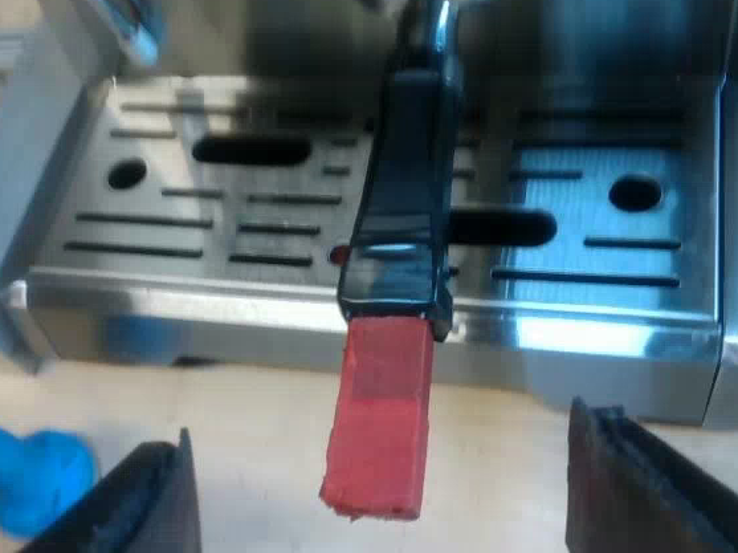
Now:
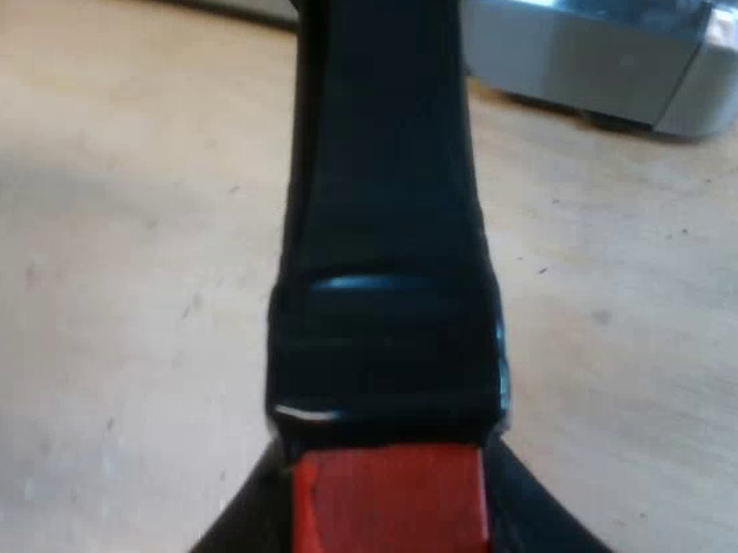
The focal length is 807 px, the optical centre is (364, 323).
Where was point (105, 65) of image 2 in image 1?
[256, 418]
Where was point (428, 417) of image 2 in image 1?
moved
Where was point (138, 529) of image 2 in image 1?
out of view
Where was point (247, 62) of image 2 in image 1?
hidden
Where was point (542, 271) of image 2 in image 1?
out of view
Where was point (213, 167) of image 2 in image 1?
hidden
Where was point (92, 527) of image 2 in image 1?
out of view
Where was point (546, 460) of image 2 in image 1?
out of view
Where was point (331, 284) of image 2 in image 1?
moved
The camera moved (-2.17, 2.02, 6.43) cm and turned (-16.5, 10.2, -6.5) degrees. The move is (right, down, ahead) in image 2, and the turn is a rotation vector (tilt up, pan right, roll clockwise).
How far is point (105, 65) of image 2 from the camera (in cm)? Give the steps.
In image 1: (256, 418)
Lens distortion: small
Without the rotation = (256, 418) rotated by (16.5, -10.2, 6.5) degrees = (105, 161)
Parallax in y = 161 - 65 = 96 px
Pixels from centre = 161 - 323 = -162 px
Depth = (focal length · move down - pixels from centre · move ahead) / parallax = (807 · 2.02 - (-162) · 6.43) / 96 = (1630.14 - (-1041.66)) / 96 = 2671.8 / 96 = 27.8 cm
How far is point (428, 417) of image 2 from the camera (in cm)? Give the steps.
In image 1: it moved, so can't triangulate
Estimated depth ≈ 8.9 cm
